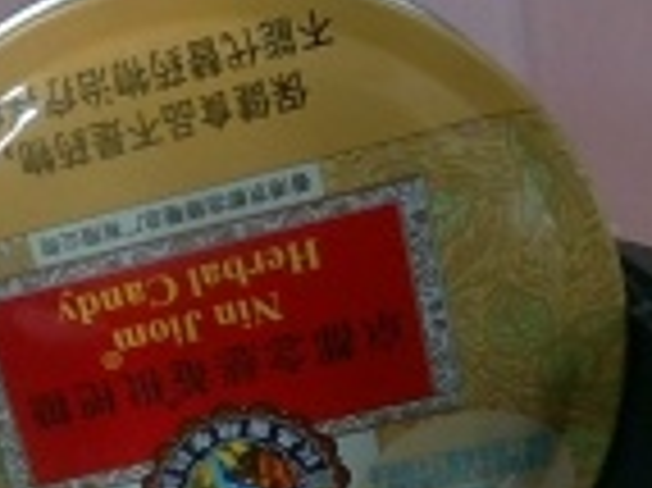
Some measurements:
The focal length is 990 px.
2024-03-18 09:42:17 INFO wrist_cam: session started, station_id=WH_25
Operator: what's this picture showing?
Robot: A slightly blurry, upside-down close-up of a round gold Nin Jiom Herbal Candy tin with a red label, against a pinkish background.
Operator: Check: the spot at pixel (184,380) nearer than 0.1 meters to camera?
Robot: yep
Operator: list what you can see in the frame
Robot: Round gold candy tin, pinkish background, dark object at right edge.
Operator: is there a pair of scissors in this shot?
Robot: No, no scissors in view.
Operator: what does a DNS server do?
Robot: It translates domain names into IP addresses.
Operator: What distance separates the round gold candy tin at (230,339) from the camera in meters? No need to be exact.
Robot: about 0.08 meters
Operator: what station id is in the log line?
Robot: The station id is WH_25.
